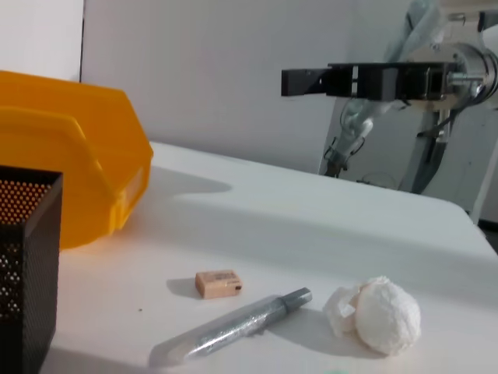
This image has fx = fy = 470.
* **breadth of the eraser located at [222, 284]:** 2 centimetres
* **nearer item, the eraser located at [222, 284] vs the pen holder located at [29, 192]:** the pen holder
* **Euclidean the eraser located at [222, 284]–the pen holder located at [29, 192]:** 16 centimetres
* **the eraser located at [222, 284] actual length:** 4 centimetres
